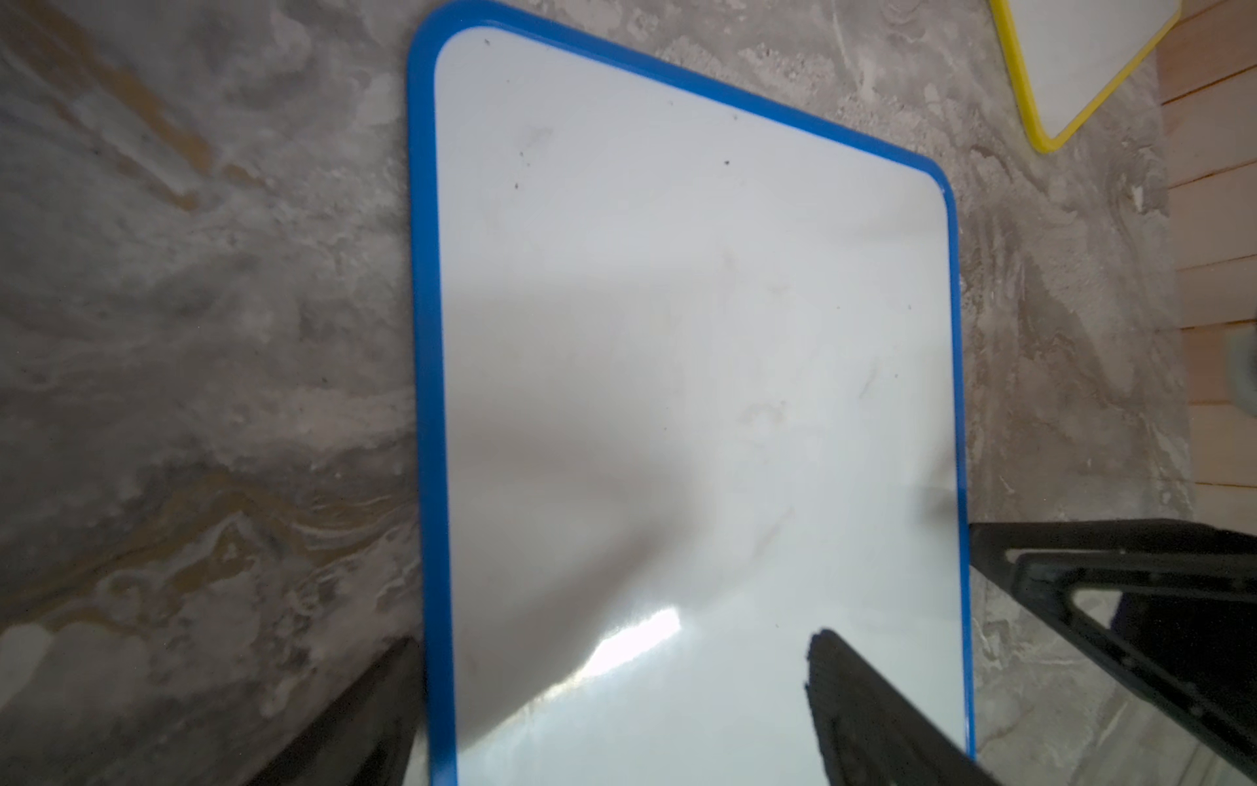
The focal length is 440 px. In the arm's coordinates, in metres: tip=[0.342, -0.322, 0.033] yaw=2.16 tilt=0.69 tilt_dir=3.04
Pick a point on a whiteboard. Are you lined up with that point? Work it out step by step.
Whiteboard: at (687, 287)
Going straight down, the gripper lands at: (580, 614)
Offset right in the picture ≈ 0.033 m
Offset up in the picture ≈ 0.083 m
Picture right, in the arm's axes = (cos(yaw), sin(yaw)) = (cos(2.16), sin(2.16)) = (-0.556, 0.831)
Picture up, in the arm's axes = (-sin(yaw), cos(yaw)) = (-0.831, -0.556)
Move = offset right · picture right + offset up · picture up = 0.033 · (-0.556, 0.831) + 0.083 · (-0.831, -0.556) = (-0.087, -0.019) m
Goal = tip + move = (0.342, -0.322) + (-0.087, -0.019) = (0.255, -0.341) m
Distance to move = √((-0.087)² + (-0.019)²) = 0.089 m
Lined up (within 0.02 m)? 0.089 ≥ 0.02, so no
